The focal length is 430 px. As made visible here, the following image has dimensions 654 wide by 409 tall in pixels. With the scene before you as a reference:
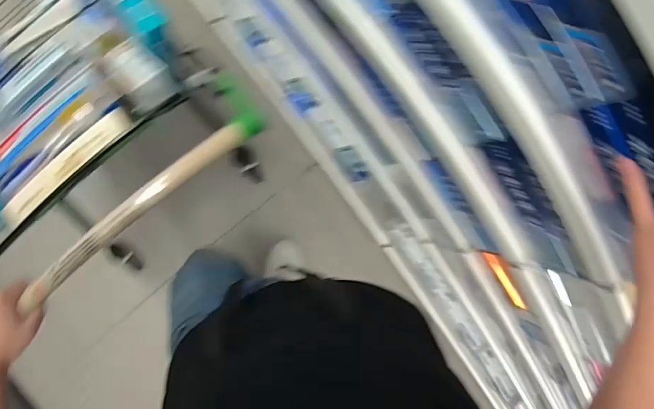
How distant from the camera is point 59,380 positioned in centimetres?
120.2

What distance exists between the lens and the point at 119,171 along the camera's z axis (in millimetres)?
1207

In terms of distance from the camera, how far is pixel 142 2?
512 millimetres

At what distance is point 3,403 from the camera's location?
1.146 feet

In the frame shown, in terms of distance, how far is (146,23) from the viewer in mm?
512

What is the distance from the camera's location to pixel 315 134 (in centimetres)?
121.1

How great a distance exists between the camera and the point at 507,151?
0.548 m

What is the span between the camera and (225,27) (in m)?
1.257

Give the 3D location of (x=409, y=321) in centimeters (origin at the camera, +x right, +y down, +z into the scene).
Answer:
(10.1, 14.1, 50.4)

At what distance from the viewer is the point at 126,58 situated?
1.764 ft

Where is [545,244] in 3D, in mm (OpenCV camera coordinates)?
(327, 53, 588)
